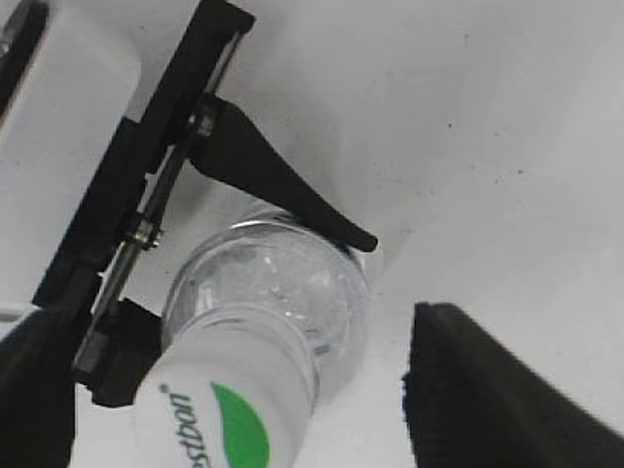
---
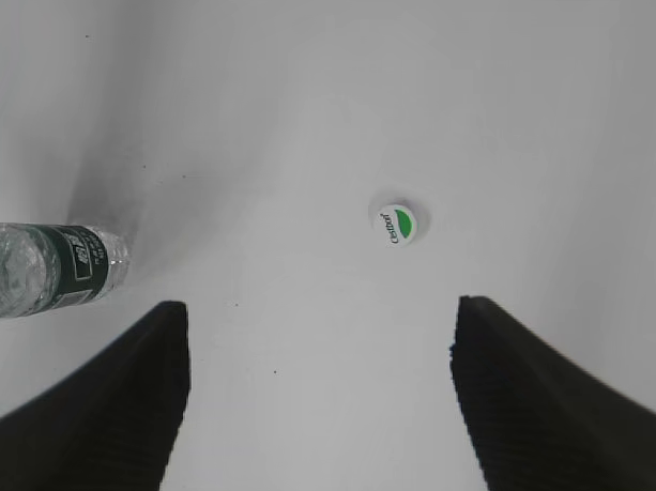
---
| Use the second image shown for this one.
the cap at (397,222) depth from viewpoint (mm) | 379 |
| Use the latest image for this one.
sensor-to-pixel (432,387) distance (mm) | 385 |
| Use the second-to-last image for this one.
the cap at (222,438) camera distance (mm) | 137 |
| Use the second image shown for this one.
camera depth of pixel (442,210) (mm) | 379 |
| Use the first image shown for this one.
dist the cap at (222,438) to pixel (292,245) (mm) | 76 |
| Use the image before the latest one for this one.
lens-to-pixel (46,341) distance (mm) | 101 |
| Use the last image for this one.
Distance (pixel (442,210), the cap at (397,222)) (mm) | 34 |
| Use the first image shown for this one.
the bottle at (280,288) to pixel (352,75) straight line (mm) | 142 |
